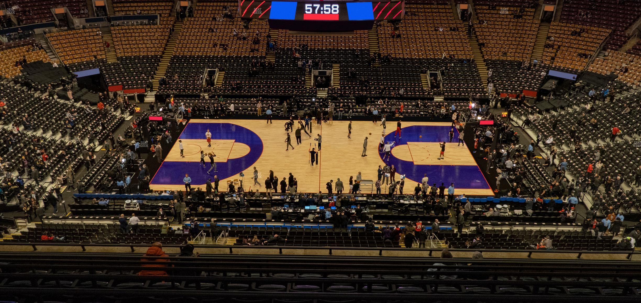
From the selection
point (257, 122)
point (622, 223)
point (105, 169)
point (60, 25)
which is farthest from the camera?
point (60, 25)

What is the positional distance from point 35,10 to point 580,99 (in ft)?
157

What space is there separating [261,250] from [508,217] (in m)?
15.7

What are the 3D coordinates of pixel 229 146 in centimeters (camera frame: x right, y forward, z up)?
(-608, 2986, 36)

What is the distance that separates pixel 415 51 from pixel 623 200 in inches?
962

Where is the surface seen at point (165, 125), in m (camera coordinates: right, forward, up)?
(-10.90, 31.53, 1.80)

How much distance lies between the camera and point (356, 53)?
41781mm

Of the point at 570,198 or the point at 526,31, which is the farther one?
the point at 526,31

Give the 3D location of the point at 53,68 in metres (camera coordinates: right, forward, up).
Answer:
(-22.00, 36.81, 6.85)

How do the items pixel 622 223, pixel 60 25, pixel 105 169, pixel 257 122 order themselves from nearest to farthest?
pixel 622 223, pixel 105 169, pixel 257 122, pixel 60 25

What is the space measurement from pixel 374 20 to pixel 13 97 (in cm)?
2509

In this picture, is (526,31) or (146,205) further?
(526,31)

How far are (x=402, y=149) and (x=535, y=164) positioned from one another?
317 inches

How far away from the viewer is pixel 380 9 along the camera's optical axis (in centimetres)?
2048

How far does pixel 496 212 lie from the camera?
2181 cm

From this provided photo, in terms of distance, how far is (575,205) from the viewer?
22438 mm

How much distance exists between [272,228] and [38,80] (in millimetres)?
25111

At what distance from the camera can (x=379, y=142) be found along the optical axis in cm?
2995

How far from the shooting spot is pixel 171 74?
3956 cm

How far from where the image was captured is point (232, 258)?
7.16m

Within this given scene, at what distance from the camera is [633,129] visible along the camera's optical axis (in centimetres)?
2764

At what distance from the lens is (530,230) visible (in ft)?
65.9
